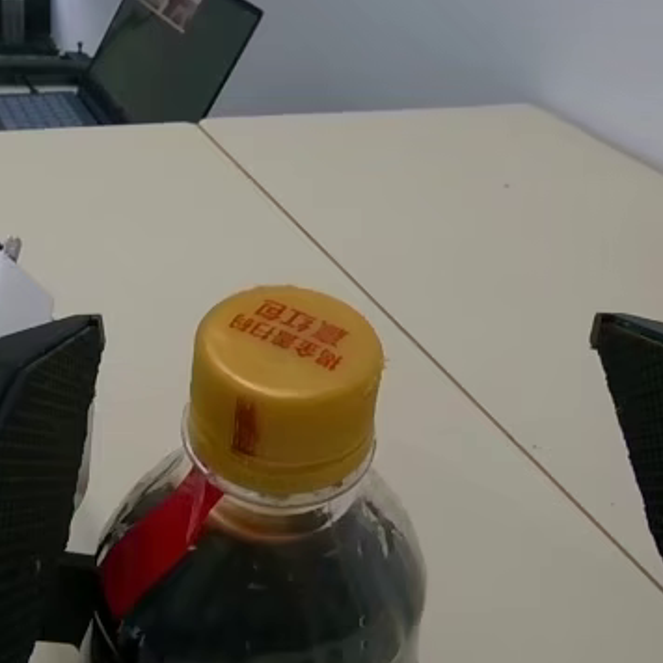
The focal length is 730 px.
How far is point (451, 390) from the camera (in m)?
0.374
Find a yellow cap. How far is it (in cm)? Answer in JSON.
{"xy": [284, 364], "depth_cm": 9.9}
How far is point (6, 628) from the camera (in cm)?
6.9
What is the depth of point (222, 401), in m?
0.098
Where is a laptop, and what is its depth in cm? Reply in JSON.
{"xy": [177, 40], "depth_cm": 91.1}
